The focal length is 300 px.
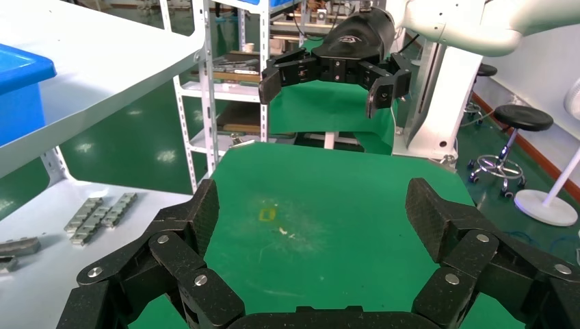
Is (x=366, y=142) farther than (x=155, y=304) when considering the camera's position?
Yes

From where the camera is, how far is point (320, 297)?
1.444ft

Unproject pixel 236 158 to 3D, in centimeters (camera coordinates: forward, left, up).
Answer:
(74.6, 13.6, 2.4)

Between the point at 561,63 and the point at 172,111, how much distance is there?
10.985ft

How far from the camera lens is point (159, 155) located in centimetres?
226.9

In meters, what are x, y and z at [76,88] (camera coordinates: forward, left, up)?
(0.389, 0.282, 0.106)

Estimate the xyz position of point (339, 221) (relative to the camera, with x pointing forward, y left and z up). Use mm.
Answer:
(579, -95, -103)

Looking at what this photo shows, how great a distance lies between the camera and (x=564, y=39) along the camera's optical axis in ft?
7.51

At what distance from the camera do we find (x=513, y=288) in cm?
9.7

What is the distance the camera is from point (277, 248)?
1.682 ft

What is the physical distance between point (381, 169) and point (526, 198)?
194.5 centimetres

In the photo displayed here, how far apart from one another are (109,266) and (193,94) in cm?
150.8

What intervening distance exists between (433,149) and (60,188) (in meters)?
1.91

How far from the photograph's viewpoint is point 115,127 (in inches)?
102.53

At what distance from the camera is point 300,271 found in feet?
1.56

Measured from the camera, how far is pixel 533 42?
258.7 cm

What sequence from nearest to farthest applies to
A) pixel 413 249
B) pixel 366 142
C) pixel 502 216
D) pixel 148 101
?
pixel 413 249, pixel 366 142, pixel 502 216, pixel 148 101

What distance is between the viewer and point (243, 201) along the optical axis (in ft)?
1.99

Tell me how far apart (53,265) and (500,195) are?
8.299 feet

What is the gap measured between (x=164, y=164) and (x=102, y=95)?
193.5cm

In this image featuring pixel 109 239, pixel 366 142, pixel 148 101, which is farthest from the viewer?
pixel 148 101

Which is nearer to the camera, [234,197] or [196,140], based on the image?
[234,197]

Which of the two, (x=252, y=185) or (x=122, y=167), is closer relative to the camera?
(x=252, y=185)
